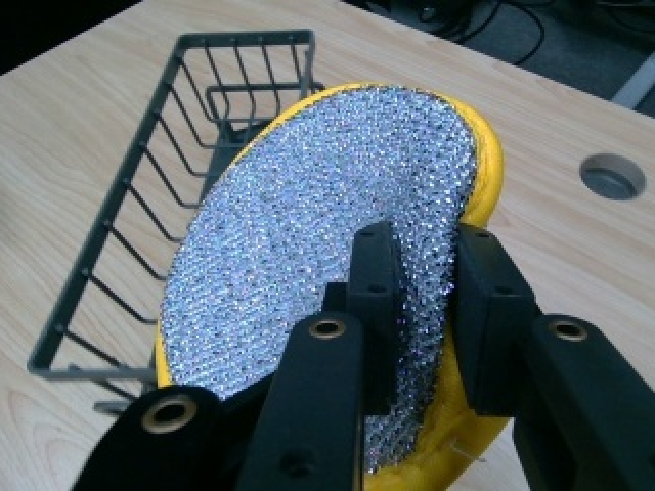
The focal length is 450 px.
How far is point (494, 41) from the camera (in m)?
1.58
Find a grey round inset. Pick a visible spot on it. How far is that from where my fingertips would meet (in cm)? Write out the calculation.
Where the fingertips would meet: pixel (419, 271), depth ≈ 11.2 cm
Grey round inset: pixel (613, 174), depth ≈ 36.7 cm
Forward = object depth - fingertip depth = 36.7 - 11.2 = 25.5 cm
Right of the fingertips ≈ 18.1 cm
Down from the fingertips ≈ -6.5 cm
Total distance = √(forward² + right² + down²) = √(25.5² + 18.1² + (-6.5)²) = 31.9 cm
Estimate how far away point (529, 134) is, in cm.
37.6
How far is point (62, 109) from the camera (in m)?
0.42
